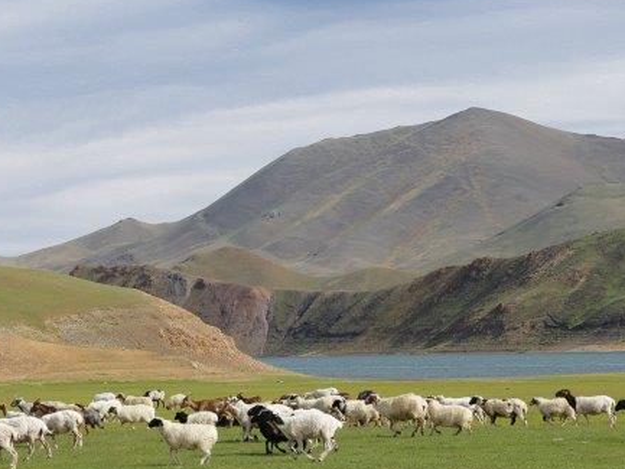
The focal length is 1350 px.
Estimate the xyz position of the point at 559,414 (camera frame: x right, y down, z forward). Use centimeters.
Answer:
(864, 632, 4682)

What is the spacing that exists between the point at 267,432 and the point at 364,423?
37.0ft

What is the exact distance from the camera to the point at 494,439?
37.3 metres

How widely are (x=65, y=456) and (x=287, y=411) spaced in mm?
6151

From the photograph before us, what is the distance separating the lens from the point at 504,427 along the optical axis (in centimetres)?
4288

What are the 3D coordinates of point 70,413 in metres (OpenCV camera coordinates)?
(-6.85, 5.07, 37.96)

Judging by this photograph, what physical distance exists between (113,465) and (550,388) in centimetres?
4472

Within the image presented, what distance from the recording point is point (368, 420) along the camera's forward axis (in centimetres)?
4444

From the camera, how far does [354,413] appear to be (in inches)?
1749

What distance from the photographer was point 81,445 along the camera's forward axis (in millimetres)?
37436

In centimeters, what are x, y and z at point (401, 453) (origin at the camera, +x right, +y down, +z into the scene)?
(221, 541, 3296)

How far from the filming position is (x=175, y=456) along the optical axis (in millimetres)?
32383

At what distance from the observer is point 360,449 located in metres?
34.4

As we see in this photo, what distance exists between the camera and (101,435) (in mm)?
42545

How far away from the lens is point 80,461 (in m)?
32.7
